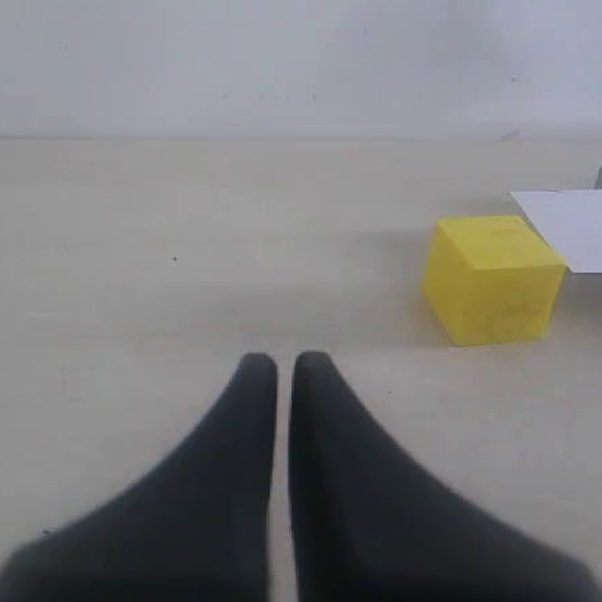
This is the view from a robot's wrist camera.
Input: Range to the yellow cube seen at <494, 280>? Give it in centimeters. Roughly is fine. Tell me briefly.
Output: The range from the camera to the yellow cube seen at <494, 280> is 39cm.
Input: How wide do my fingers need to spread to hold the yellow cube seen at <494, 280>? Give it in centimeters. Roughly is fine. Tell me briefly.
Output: Side to side, the width of the yellow cube seen at <494, 280> is about 9cm.
